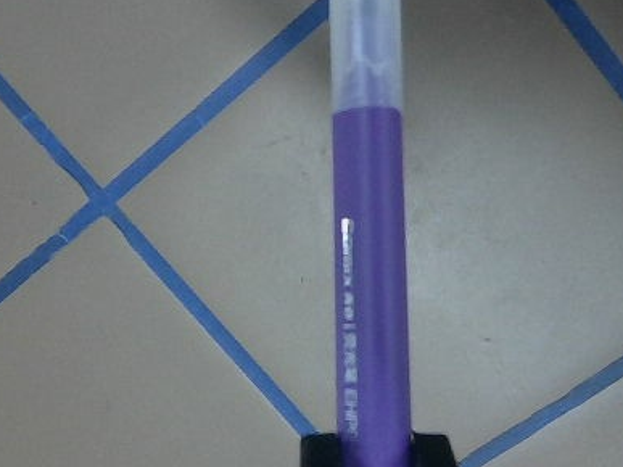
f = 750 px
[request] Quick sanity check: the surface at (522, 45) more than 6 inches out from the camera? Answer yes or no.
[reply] Yes
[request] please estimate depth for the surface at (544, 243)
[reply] 14.7 inches
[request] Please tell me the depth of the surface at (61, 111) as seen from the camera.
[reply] 15.2 inches
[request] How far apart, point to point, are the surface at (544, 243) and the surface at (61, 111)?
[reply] 10.1 inches
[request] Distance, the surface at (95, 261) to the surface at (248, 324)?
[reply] 3.5 inches
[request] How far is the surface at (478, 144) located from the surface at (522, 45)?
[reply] 2.0 inches
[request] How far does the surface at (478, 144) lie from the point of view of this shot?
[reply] 14.3 inches
